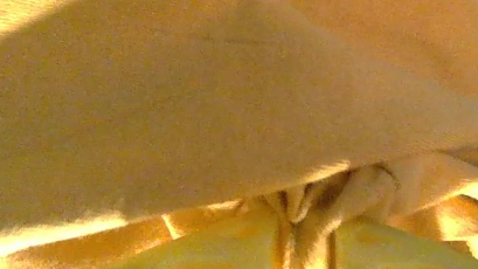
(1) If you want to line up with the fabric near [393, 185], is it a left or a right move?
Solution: Should be right.
